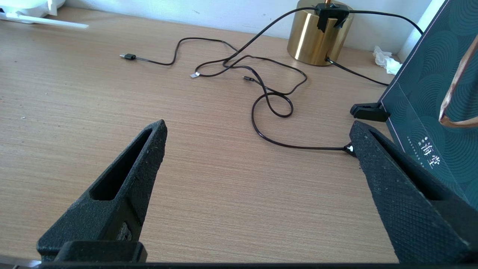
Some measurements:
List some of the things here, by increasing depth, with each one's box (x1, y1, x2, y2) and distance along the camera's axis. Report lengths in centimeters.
- dark teal gift bag: [379, 0, 478, 209]; 37.2 cm
- black plastic clip: [350, 102, 390, 122]; 42.9 cm
- gold metal lamp base: [287, 0, 353, 66]; 51.4 cm
- crumpled white tissue: [373, 46, 402, 75]; 56.5 cm

